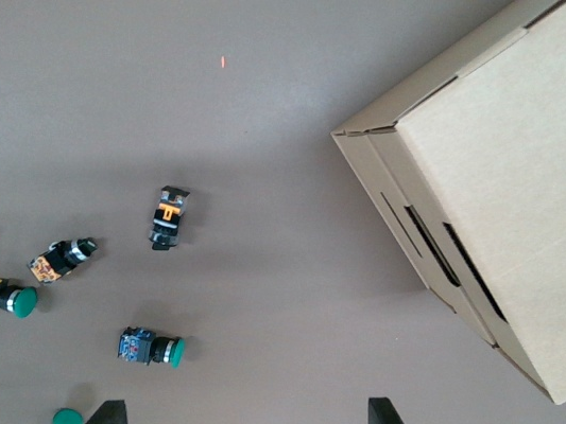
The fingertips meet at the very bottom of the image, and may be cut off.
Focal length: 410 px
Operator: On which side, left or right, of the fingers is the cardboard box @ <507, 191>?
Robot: right
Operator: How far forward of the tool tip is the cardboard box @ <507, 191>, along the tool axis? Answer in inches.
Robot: 4.0 inches
